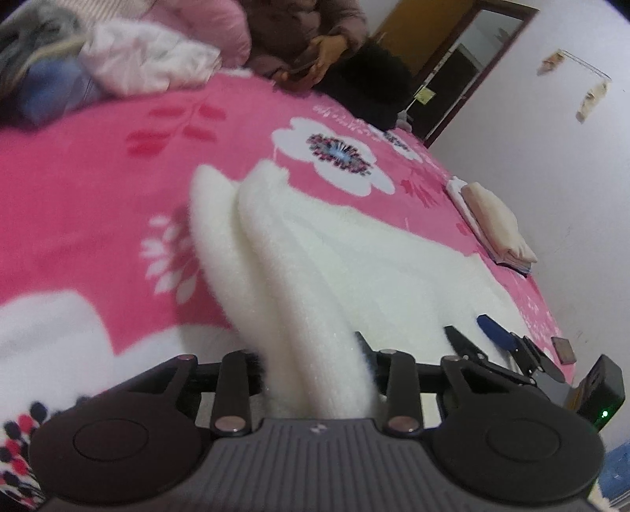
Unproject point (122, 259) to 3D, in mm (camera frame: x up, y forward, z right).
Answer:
(7, 159, -125)

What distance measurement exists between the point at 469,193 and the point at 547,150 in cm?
118.9

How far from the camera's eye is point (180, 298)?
16.9 cm

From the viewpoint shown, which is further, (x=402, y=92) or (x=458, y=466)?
(x=402, y=92)

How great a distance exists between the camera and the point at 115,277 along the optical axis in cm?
14.9

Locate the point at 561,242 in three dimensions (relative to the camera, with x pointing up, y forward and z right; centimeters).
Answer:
(15.1, 114.5, 129.0)

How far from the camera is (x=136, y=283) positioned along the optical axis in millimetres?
156

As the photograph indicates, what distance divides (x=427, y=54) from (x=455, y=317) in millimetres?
2863

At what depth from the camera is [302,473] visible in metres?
0.046

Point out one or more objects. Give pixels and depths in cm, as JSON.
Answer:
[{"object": "white garment", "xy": [354, 268], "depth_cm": 24.3}]

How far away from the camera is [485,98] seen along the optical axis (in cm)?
159.3

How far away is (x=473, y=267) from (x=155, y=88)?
0.542 metres

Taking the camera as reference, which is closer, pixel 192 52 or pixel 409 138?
pixel 192 52

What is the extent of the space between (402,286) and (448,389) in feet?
0.614

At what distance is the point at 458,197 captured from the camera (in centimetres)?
70.9

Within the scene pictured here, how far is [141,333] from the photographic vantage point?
0.141 metres

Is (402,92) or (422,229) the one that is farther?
(402,92)

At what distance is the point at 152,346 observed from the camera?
0.141 metres
